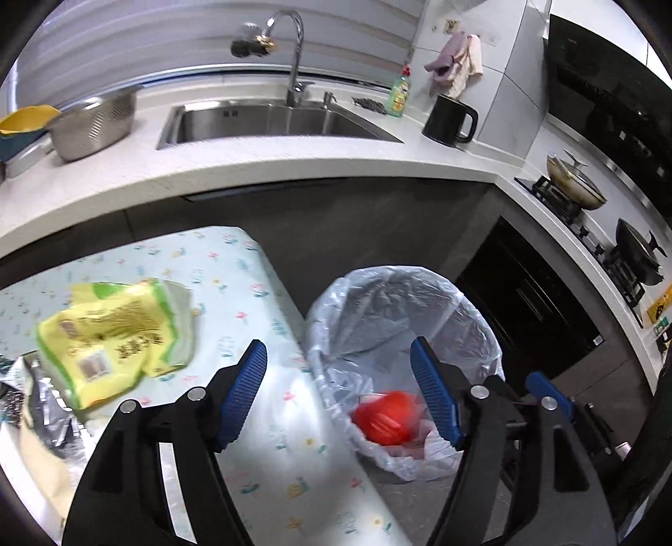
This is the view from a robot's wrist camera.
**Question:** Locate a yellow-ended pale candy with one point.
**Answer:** I'd need a view that shows the yellow-ended pale candy, and this one doesn't.

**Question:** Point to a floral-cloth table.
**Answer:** (235, 269)

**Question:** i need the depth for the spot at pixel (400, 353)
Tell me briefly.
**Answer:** Roughly 16.9 inches.

